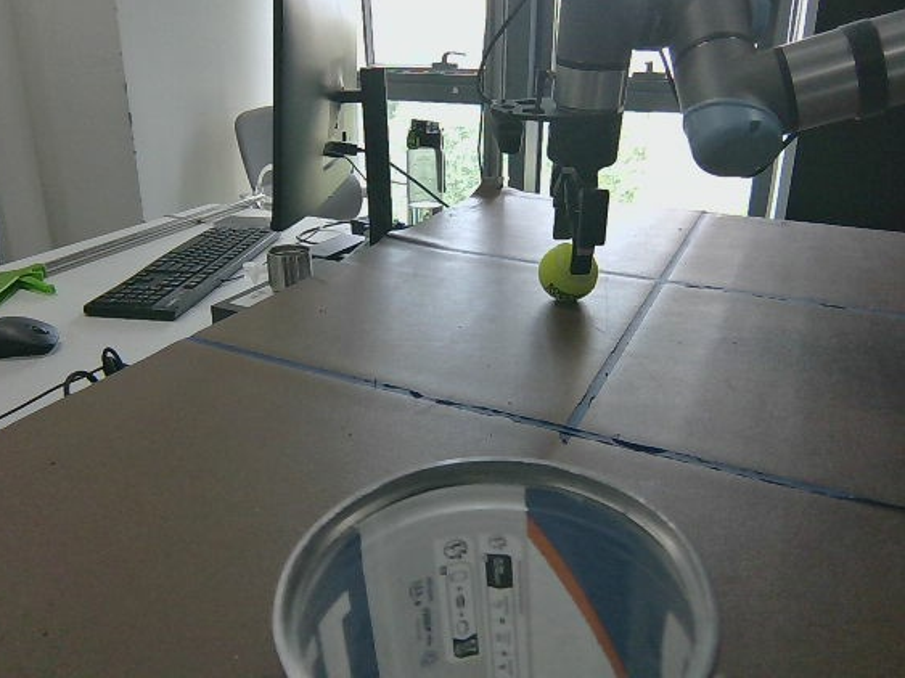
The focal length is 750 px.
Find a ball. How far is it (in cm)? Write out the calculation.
Pixel: (563, 285)
Edges: (542, 258), (592, 290)
Size in pixels = sqrt((592 - 542)^2 + (290 - 258)^2) = 59 px
Actual size ≈ 6.7 cm
Depth = focal length * actual size / size in pixels = 750 * 6.7 / 59 = 85.2 cm
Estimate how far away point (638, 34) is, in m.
0.70
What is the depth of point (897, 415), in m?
0.61
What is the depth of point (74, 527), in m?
0.47
